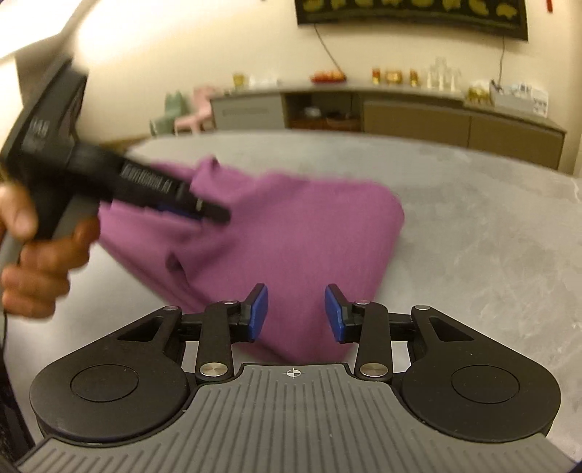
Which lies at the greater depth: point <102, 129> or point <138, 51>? Point <102, 129>.
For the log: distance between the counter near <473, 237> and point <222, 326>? Roughly 0.27 m.
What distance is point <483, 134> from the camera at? 1.05 m, roughly.
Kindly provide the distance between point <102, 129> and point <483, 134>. I get 4.69 m.
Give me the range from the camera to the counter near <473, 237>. Its depth is about 0.24 m.
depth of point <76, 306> About 0.21 m from the camera.
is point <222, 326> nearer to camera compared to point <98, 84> Yes.
